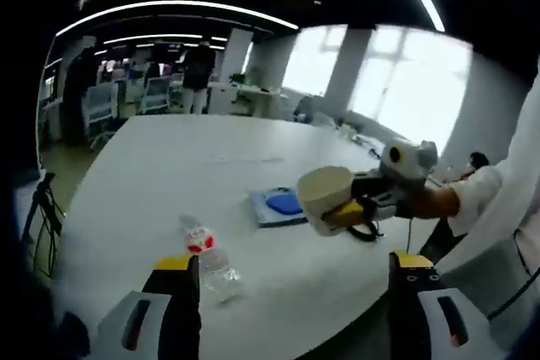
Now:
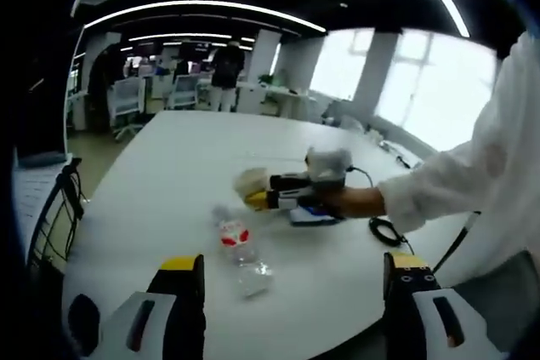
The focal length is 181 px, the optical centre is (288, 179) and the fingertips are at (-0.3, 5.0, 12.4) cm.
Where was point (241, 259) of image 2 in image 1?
[207, 265]
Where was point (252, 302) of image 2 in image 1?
[227, 308]
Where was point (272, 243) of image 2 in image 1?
[241, 248]
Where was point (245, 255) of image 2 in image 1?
[211, 261]
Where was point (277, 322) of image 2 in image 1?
[253, 327]
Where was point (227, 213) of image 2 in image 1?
[196, 220]
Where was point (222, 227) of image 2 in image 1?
[187, 234]
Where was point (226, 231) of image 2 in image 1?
[191, 238]
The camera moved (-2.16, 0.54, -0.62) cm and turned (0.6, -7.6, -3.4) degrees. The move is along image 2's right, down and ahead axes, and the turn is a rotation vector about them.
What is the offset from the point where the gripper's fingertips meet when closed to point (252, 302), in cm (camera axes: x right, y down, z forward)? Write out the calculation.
Match in image 1: (227, 308)
Lens distortion: too large to triangulate
Depth by eye ≈ 22.4 cm
Right of the camera ≈ -5.4 cm
Down from the camera ≈ 18.5 cm
Offset = (right, down, depth) − fingertips = (-5.4, 18.5, 22.4) − (-0.3, 5.0, 12.4) = (-5.1, 13.5, 10.0) cm
Between the fingers? no
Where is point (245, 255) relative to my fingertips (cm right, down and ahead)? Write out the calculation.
Match in image 1: (211, 261)
Lens distortion: too large to triangulate
Depth by eye ≈ 24.7 cm
Right of the camera ≈ -6.3 cm
Down from the camera ≈ 11.2 cm
Offset = (right, down, depth) − fingertips = (-6.3, 11.2, 24.7) − (-0.3, 5.0, 12.4) = (-6.0, 6.2, 12.3) cm
Between the fingers? no
